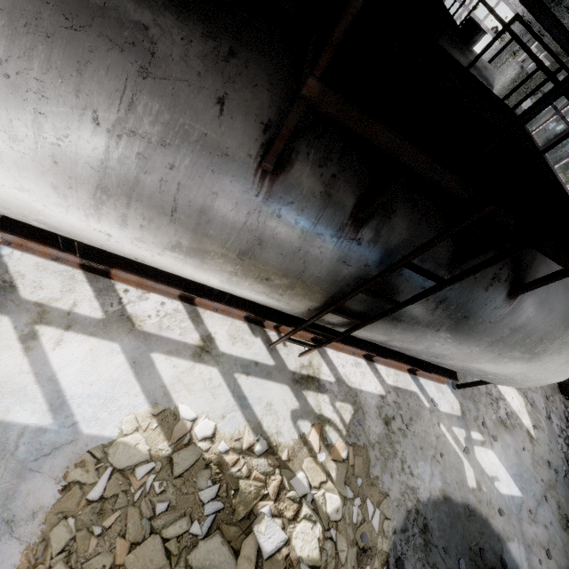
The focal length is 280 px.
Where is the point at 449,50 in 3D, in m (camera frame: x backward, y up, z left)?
(-8.08, 6.65, -4.68)

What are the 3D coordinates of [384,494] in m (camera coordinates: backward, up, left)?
(-4.93, -3.65, -1.73)

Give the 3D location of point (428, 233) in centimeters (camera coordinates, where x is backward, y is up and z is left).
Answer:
(-313, 56, -159)

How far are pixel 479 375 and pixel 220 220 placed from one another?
5505 mm

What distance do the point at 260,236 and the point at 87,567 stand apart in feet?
12.9

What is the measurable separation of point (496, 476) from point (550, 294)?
197 inches

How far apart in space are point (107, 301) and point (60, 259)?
2.96 feet

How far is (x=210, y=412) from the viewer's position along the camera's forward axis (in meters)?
4.25

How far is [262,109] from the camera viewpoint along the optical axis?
240cm

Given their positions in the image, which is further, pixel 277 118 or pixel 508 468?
pixel 508 468

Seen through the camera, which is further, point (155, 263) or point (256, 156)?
point (155, 263)

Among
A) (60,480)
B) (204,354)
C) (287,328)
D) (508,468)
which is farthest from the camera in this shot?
(508,468)

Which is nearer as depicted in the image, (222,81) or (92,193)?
(222,81)

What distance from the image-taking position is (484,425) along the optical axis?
6.91m

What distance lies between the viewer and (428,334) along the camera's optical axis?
4059mm

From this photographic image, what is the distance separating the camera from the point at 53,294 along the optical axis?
13.1 feet

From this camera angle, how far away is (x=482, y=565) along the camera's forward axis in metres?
5.23

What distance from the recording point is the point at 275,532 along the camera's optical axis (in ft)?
11.1

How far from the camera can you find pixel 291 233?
286 centimetres

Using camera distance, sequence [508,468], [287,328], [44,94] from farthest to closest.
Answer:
[508,468] → [287,328] → [44,94]

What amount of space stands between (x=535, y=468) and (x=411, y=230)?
27.0ft

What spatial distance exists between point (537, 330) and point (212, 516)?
5.02 metres

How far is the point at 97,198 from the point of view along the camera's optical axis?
2559 millimetres
